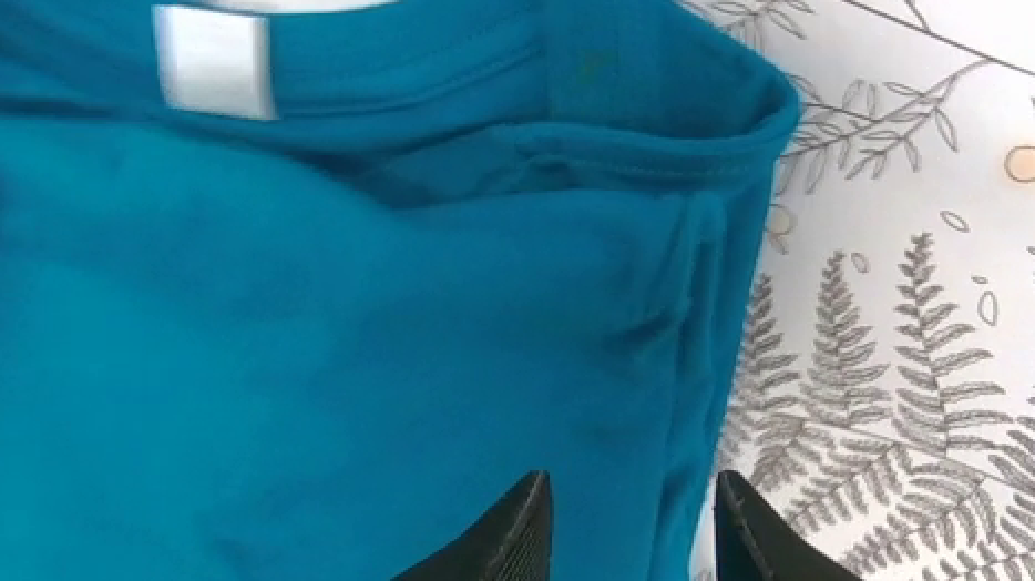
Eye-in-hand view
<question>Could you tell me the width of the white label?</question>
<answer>27 millimeters</answer>
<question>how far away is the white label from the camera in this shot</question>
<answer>205 millimeters</answer>
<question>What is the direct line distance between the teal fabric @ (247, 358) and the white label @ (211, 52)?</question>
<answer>74 millimeters</answer>
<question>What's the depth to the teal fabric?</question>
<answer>197 millimeters</answer>
